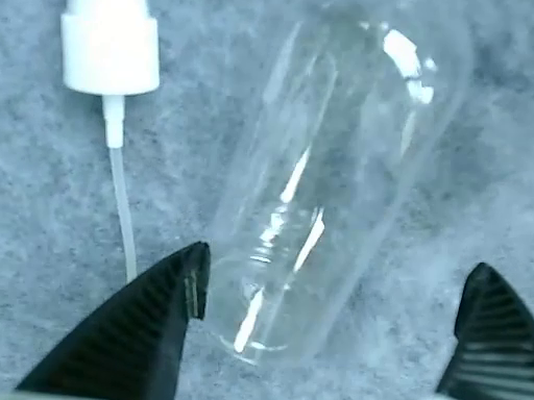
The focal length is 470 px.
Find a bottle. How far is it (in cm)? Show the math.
Position in the image: (364, 90)
Endpoints: (259, 104), (421, 166)
Span in the image = √((421 − 259)² + (166 − 104)²) = 173 px
Actual span ≈ 4.7 cm
Distance = focal length × actual span / span in the image = 470 × 4.7 / 173 = 12.8 cm
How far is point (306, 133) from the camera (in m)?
0.125
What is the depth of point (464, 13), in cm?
10.9
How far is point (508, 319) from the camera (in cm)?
9.5
